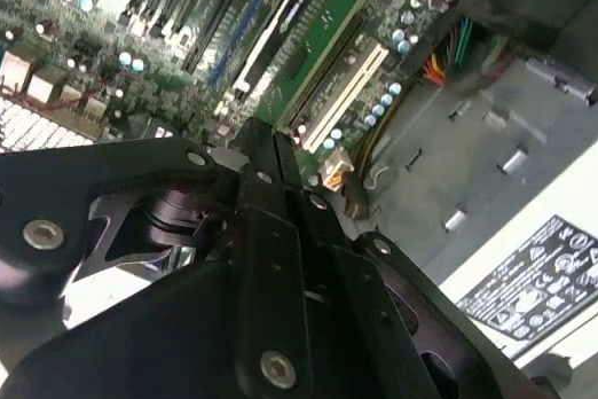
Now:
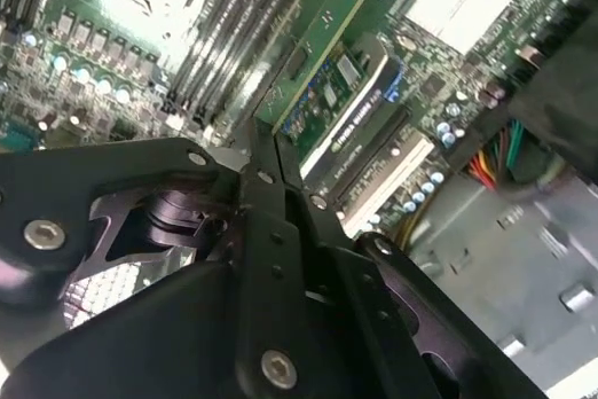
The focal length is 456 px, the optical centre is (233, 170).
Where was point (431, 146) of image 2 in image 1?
[385, 52]
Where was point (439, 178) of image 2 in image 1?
[396, 88]
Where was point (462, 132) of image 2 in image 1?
[416, 39]
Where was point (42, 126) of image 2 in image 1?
[9, 36]
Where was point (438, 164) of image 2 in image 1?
[396, 76]
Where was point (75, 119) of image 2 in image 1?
[40, 28]
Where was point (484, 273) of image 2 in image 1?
[434, 164]
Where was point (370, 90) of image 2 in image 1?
out of view
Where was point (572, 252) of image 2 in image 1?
[510, 125]
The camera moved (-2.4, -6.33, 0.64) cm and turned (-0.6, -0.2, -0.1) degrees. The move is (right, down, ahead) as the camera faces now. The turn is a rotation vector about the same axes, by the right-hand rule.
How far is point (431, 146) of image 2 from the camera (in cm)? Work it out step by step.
Same point in image 1: (385, 52)
Lens distortion: small
With the camera's turn undone = (385, 52) rotated by (0.6, 0.2, 0.1) degrees = (387, 47)
Parallax in y = 47 - 146 = -99 px
Pixels from centre = 47 - 170 = -123 px
Depth = (focal length × move down - pixels from centre × move ahead) / parallax = (456 × (-6.33) - (-123) × 0.64) / (-99) = (-2886.48 - (-78.72)) / (-99) = -2807.76 / (-99) = 28.4 cm
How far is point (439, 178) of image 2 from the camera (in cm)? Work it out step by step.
Same point in image 1: (396, 88)
Lens distortion: small
With the camera's turn undone = (396, 88) rotated by (0.6, 0.2, 0.1) degrees = (398, 83)
Parallax in y = 83 - 178 = -95 px
Pixels from centre = 83 - 170 = -87 px
Depth = (focal length × move down - pixels from centre × move ahead) / parallax = (456 × (-6.33) - (-87) × 0.64) / (-95) = (-2886.48 - (-55.68)) / (-95) = -2830.8 / (-95) = 29.8 cm
